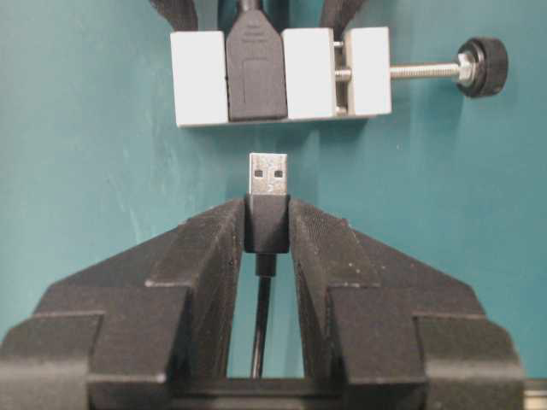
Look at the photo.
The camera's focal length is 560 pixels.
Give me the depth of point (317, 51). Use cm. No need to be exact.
Roughly 14 centimetres

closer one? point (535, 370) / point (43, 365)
Point (43, 365)

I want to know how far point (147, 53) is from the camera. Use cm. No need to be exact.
Roughly 16 centimetres

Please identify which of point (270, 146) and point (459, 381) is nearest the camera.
Point (459, 381)

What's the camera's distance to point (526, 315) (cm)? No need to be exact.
Roughly 20 centimetres

